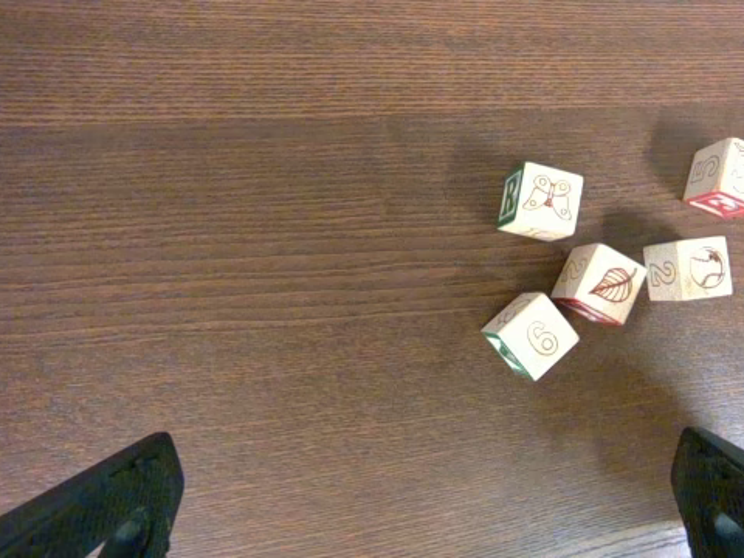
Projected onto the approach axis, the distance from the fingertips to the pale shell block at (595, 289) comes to 15 centimetres.
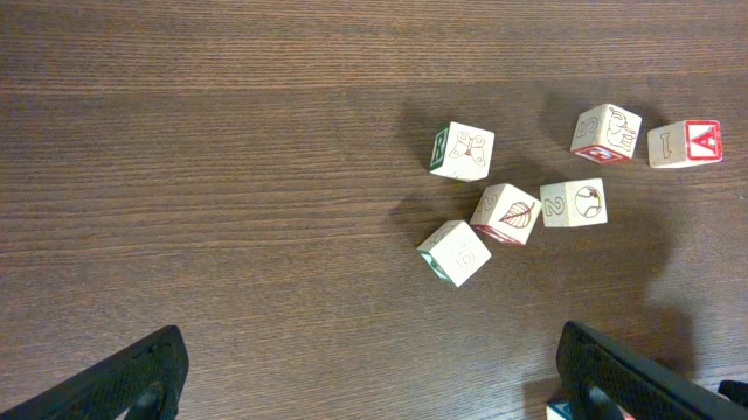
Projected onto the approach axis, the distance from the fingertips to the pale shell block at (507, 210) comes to 15 centimetres.
